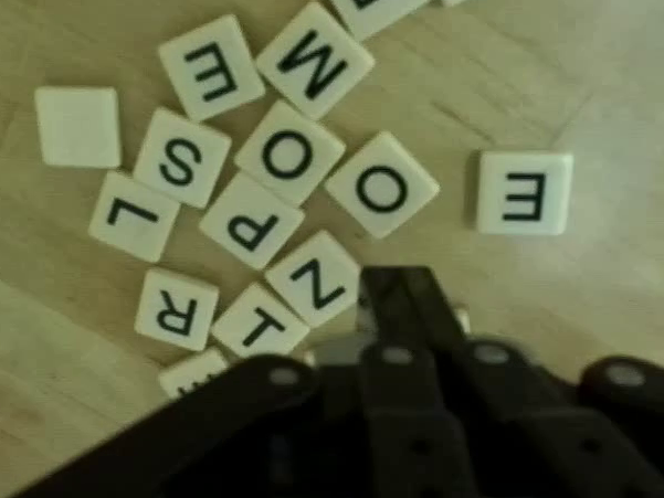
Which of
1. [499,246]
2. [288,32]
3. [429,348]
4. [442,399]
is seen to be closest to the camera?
[442,399]

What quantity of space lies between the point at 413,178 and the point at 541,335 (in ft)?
0.17

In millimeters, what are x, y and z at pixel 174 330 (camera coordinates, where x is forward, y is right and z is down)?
(201, -40, 21)

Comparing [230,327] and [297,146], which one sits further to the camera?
[230,327]

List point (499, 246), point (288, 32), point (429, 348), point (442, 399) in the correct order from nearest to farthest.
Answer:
point (442, 399) < point (429, 348) < point (288, 32) < point (499, 246)

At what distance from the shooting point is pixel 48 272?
202 millimetres

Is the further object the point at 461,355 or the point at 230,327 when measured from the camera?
the point at 230,327

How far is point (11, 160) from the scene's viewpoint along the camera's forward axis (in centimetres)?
19.0

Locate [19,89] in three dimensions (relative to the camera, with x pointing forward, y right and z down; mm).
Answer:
(182, -73, -37)

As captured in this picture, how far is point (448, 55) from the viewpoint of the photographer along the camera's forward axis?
17.2 centimetres

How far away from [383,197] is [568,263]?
4.5 centimetres

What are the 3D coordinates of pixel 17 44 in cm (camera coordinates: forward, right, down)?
(17.7, -7.1, -4.6)

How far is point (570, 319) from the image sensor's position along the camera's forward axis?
0.20m

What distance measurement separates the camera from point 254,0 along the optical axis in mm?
169

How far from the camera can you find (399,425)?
0.338 ft

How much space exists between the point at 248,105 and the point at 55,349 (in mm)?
88

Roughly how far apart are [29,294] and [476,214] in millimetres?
114

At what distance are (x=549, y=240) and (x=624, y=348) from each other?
1.31 inches

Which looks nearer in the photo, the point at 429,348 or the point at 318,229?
the point at 429,348

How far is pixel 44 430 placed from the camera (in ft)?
0.74

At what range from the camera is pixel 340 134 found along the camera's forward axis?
18.0 cm

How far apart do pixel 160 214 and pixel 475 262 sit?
7.4cm

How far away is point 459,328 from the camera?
14.3 cm
